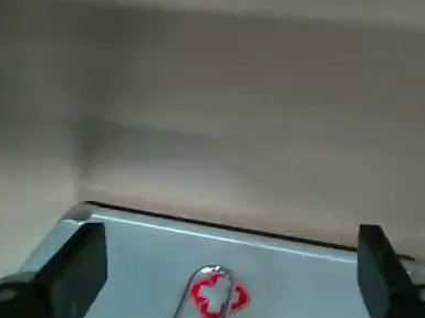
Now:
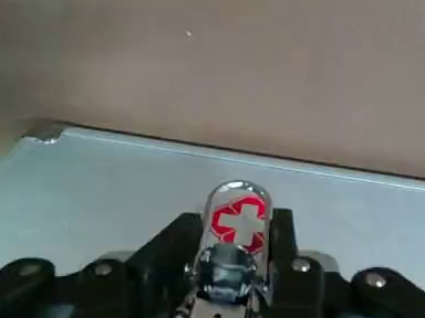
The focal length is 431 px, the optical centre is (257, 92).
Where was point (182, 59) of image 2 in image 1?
[179, 161]
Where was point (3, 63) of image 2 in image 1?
[49, 160]
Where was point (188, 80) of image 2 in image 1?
[185, 176]
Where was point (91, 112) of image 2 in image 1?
[114, 195]
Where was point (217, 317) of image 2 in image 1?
out of view
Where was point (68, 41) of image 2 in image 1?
[94, 147]
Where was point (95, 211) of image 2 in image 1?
[115, 287]
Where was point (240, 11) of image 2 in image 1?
[219, 131]
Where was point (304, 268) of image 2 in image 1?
on the gripper
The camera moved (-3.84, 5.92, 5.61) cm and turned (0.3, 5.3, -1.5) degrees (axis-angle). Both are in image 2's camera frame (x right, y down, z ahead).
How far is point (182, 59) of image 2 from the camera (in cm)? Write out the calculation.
Same point in image 1: (179, 161)
Lens distortion: small
With the camera's turn undone = (179, 161) rotated by (-0.3, -5.3, 1.5) degrees = (135, 162)
Parallax in y = 162 − 59 = 103 px
Pixels from centre = 162 − 92 = 70 px
Depth = (focal length × move down − pixels from centre × move ahead) ÷ parallax = (431 × 5.92 − 70 × 5.61) ÷ 103 = (2551.52 − 392.7) ÷ 103 = 2158.82 ÷ 103 = 21.0 cm
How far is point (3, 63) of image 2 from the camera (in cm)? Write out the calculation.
Same point in image 1: (49, 160)
Lens distortion: small
With the camera's turn undone = (49, 160) rotated by (-0.3, -5.3, 1.5) degrees = (-5, 160)
Parallax in y = 160 − 63 = 97 px
Pixels from centre = 160 − 92 = 68 px
Depth = (focal length × move down − pixels from centre × move ahead) ÷ parallax = (431 × 5.92 − 68 × 5.61) ÷ 97 = (2551.52 − 381.48) ÷ 97 = 2170.04 ÷ 97 = 22.4 cm
